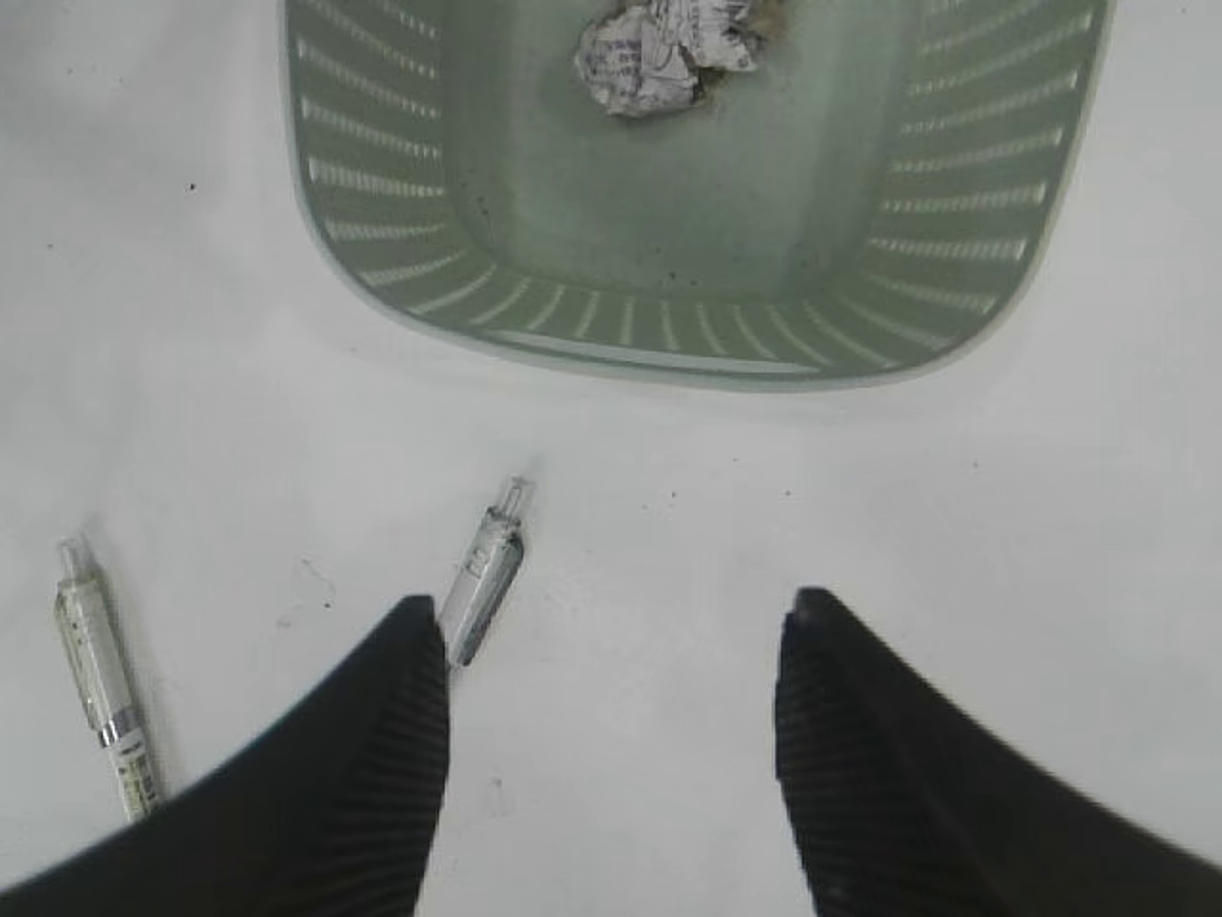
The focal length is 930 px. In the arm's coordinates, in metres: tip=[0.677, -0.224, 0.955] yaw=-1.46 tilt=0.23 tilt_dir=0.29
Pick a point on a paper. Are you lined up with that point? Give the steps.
Paper: at (642, 58)
Going straight down, the gripper lands at: (617, 399)
Error right in the image ≈ 0.006 m
Error up in the image ≈ 0.093 m
Image right, in the arm's axes = (cos(yaw), sin(yaw)) = (cos(-1.46), sin(-1.46)) = (0.111, -0.994)
Image up, in the arm's axes = (-sin(yaw), cos(yaw)) = (0.994, 0.111)
Move = error right · image right + error up · image up = 0.006 · (0.111, -0.994) + 0.093 · (0.994, 0.111) = (0.093, 0.004) m
New position = tip + move = (0.677, -0.224) + (0.093, 0.004) = (0.770, -0.220) m
Distance to move = √(0.093² + 0.004²) = 0.093 m
Lined up (within 0.02 m)? 0.093 ≥ 0.02, so no
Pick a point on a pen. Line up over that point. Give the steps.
Pen: at (83, 610)
Going straight down, the gripper lands at: (617, 399)
Error right in the image ≈ -0.159 m
Error up in the image ≈ -0.062 m
Image right, in the arm's axes = (cos(yaw), sin(yaw)) = (cos(-1.46), sin(-1.46)) = (0.111, -0.994)
Image up, in the arm's axes = (-sin(yaw), cos(yaw)) = (0.994, 0.111)
Move = error right · image right + error up · image up = -0.159 · (0.111, -0.994) + (-0.062) · (0.994, 0.111) = (-0.079, 0.151) m
New position = tip + move = (0.677, -0.224) + (-0.079, 0.151) = (0.598, -0.073) m
Distance to move = √((-0.079)² + 0.151²) = 0.170 m
Lined up before moving (within 0.02 m)? 0.170 ≥ 0.02, so no
